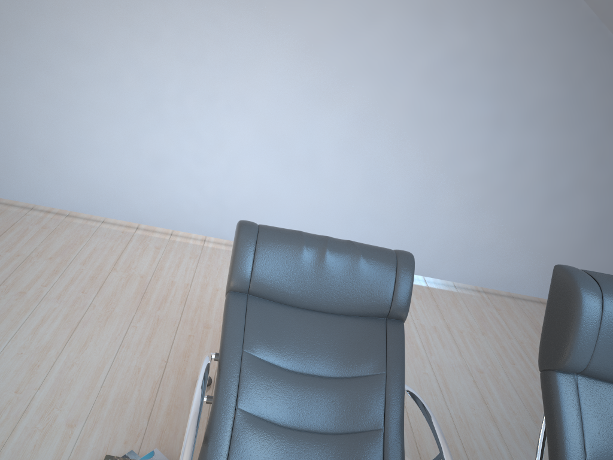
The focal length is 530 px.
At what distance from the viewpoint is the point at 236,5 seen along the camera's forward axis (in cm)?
333

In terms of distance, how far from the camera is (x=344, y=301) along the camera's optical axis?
208cm

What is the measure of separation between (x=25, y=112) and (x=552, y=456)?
141 inches

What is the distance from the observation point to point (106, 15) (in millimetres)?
3325

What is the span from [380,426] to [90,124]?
283cm

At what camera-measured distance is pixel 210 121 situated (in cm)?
362

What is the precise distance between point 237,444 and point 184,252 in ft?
7.21

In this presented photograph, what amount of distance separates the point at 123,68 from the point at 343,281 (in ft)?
7.52

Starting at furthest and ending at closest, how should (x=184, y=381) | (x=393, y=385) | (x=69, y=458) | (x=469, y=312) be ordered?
(x=469, y=312)
(x=184, y=381)
(x=69, y=458)
(x=393, y=385)

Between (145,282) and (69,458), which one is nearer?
(69,458)

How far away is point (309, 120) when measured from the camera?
364 cm

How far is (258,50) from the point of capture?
3.45 metres

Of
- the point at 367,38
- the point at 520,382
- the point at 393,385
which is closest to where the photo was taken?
the point at 393,385

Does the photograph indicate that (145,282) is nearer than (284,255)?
No

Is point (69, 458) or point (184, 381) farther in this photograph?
point (184, 381)

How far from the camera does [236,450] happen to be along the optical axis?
1.71 meters

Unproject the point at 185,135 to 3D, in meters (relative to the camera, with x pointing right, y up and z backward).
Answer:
(-0.83, 0.65, -3.65)

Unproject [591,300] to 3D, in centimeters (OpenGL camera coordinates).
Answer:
(81, -20, -150)

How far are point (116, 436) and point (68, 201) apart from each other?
84.4 inches

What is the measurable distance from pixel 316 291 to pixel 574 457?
1.00m

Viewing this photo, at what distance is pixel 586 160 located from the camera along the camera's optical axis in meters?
3.84

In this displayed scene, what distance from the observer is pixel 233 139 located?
145 inches

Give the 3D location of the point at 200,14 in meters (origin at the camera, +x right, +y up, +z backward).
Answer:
(-0.67, 1.36, -3.34)
